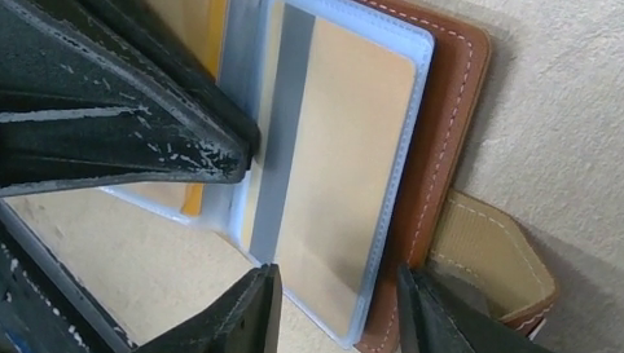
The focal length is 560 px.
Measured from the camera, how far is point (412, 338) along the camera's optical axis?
0.371 ft

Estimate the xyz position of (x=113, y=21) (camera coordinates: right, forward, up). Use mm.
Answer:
(-53, 151, 41)

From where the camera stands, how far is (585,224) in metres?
0.122

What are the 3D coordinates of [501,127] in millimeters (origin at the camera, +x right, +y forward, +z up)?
(45, 130, 12)

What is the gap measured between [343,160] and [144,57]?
5.9cm

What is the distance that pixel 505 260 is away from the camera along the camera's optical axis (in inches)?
5.29

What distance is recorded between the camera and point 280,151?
16.9 centimetres

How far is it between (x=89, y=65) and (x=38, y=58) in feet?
0.041

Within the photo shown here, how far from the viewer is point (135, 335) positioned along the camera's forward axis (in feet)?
0.938

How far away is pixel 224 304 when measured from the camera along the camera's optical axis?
0.347 feet

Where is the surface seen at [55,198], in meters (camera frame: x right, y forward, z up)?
(-0.137, 0.309, -0.011)

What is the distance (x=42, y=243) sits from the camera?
1.118 ft

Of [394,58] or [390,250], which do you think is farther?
[390,250]

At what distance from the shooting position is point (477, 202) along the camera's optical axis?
138 millimetres

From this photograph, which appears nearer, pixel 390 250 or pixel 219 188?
pixel 390 250

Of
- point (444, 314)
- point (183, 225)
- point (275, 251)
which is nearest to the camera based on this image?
point (444, 314)

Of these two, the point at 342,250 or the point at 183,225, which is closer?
the point at 342,250

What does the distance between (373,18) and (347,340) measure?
3.60 inches

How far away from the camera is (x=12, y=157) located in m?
0.164

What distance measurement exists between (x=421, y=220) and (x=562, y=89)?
0.047 metres

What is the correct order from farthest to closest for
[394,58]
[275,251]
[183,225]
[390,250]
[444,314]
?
[183,225]
[275,251]
[390,250]
[394,58]
[444,314]

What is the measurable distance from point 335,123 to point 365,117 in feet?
0.035

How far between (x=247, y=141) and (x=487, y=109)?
0.071 m
